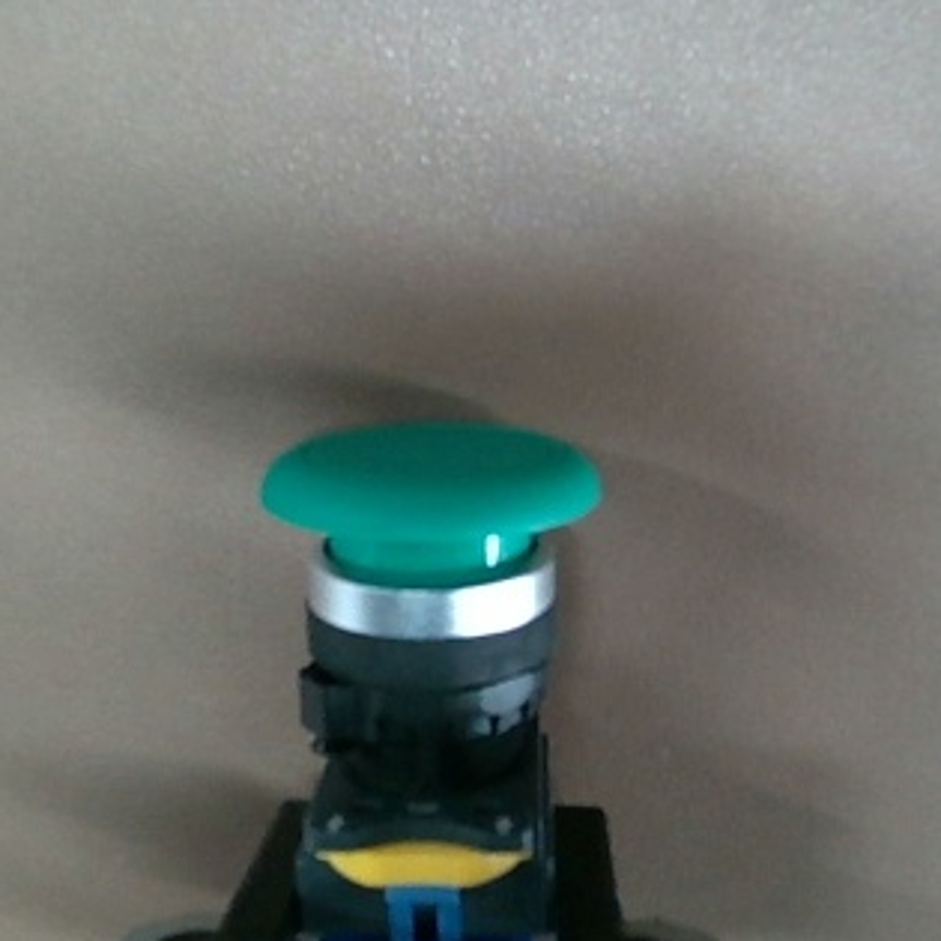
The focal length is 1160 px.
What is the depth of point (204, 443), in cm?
15.6
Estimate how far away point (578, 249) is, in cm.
14.7
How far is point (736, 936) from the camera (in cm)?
16.5
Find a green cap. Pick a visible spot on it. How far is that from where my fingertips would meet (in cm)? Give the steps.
Where the fingertips would meet: pixel (448, 879), depth ≈ 16.4 cm
Green cap: pixel (428, 485), depth ≈ 12.3 cm
Ahead = object depth − fingertip depth = 12.3 − 16.4 = -4.1 cm
Right of the fingertips ≈ 0.1 cm
Down from the fingertips ≈ -5.7 cm
Total distance = √(ahead² + right² + down²) = √((-4.1)² + 0.1² + (-5.7)²) = 7.0 cm
